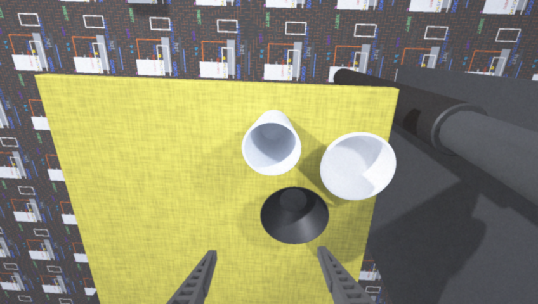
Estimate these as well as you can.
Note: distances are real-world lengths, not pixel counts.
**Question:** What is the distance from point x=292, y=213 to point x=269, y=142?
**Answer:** around 0.159 meters

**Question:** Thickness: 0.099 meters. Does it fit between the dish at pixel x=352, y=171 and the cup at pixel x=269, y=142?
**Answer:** no

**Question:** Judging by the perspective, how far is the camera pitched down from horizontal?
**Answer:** around 68 degrees

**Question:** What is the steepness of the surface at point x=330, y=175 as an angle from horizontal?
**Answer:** around 64 degrees

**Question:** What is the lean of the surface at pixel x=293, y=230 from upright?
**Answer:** around 32 degrees

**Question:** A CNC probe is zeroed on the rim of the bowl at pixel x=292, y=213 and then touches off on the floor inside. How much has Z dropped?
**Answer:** around 0.053 meters

